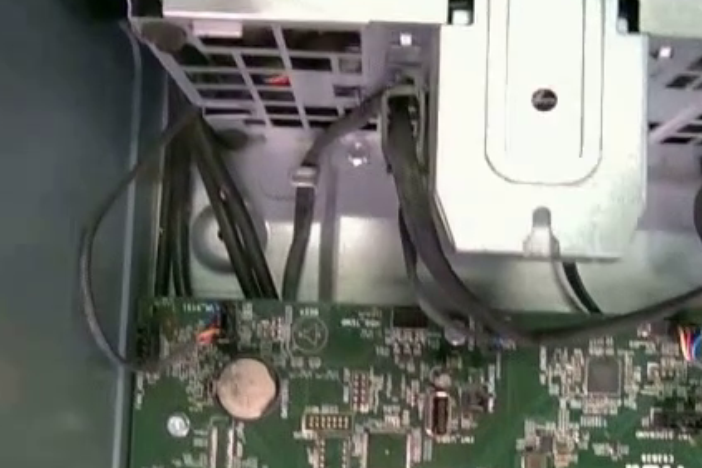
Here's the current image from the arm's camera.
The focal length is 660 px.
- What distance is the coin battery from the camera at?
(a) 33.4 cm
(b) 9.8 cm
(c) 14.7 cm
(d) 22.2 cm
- (d) 22.2 cm
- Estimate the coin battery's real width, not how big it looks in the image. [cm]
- 2.1 cm.
